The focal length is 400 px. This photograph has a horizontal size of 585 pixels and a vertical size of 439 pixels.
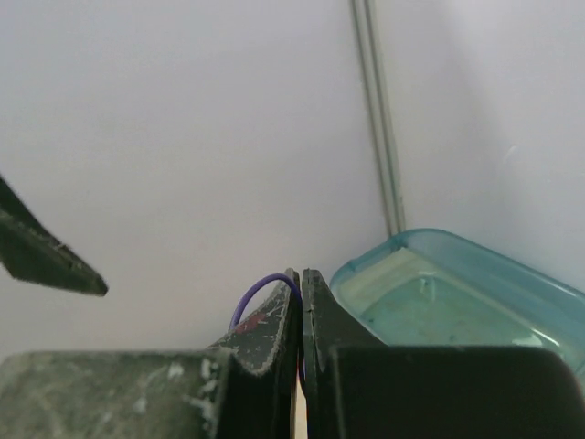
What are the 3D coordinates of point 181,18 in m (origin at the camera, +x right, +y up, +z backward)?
(-0.150, 0.273, -0.545)

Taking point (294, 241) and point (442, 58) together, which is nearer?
point (442, 58)

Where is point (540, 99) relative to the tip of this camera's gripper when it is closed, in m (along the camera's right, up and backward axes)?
(0.298, 0.168, -0.313)

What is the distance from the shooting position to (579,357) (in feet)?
1.532

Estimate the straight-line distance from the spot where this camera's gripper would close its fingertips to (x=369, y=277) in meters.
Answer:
0.614

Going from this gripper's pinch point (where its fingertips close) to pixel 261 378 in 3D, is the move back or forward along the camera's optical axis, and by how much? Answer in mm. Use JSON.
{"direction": "back", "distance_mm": 106}

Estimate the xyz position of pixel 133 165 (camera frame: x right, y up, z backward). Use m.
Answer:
(-0.226, 0.078, -0.578)

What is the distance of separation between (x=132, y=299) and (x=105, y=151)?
0.775 feet

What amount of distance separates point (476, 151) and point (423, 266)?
250mm

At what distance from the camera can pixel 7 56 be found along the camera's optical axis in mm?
476

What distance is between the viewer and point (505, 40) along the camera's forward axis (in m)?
0.470

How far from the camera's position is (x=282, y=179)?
2.283 ft

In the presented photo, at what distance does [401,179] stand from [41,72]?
600 mm

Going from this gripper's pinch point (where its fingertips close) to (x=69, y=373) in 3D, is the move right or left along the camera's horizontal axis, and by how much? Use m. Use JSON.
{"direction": "left", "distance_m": 0.023}

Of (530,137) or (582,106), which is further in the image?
(530,137)

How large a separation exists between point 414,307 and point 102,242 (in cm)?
50.4

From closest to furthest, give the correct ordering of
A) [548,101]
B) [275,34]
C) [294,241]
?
[548,101] → [275,34] → [294,241]

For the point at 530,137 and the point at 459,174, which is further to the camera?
the point at 459,174

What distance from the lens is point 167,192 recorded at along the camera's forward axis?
0.612m

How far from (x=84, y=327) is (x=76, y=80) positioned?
1.191ft

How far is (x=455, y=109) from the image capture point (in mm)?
583

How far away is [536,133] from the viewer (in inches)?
19.12

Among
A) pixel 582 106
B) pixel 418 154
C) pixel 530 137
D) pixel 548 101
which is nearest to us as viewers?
pixel 582 106

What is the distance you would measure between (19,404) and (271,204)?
67.0 cm

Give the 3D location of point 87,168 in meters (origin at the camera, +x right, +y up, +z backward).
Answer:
(-0.279, 0.069, -0.553)

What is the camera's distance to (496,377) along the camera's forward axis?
31 millimetres

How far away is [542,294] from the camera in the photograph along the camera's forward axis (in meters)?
0.550
